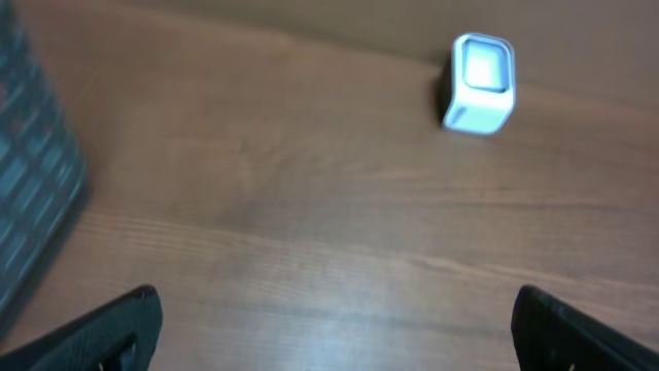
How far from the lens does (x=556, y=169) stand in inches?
19.86

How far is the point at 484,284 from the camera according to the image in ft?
1.235

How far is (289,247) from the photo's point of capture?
360mm

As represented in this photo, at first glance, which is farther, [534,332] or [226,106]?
[226,106]

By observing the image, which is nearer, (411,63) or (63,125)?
(63,125)

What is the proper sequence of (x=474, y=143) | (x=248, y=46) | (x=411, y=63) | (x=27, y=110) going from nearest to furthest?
(x=27, y=110) < (x=474, y=143) < (x=248, y=46) < (x=411, y=63)

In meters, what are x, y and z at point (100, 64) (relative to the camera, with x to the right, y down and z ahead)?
(-0.323, -0.171, 0.462)

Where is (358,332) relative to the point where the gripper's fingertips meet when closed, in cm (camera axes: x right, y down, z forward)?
(2.7, 10.8, 22.9)

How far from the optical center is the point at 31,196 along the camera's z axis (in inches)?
9.97

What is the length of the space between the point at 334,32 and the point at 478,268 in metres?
0.439

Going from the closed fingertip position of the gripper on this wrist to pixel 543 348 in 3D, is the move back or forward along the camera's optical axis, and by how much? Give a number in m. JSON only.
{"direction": "back", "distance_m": 0.018}

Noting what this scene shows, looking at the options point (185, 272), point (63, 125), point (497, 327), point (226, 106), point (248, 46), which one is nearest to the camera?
point (63, 125)

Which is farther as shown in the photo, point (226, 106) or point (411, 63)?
point (411, 63)

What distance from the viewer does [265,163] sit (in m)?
0.417

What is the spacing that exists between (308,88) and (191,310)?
1.131ft

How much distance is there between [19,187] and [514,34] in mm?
663

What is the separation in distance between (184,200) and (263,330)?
0.165 meters

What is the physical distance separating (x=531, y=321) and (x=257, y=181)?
350mm

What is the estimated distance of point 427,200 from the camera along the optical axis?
0.429m

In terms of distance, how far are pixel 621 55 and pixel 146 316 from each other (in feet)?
2.510

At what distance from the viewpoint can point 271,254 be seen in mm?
353

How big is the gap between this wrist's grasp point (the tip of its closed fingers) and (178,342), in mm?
261

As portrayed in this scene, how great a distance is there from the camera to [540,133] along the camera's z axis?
545 millimetres

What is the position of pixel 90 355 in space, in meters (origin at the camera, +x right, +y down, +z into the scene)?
(-0.051, 0.035, 0.069)

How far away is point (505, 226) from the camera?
427mm

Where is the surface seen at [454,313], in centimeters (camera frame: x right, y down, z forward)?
(13.0, 13.4, 35.2)

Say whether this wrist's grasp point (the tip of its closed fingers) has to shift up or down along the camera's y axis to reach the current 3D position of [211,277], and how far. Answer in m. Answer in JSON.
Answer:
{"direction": "down", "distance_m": 0.056}
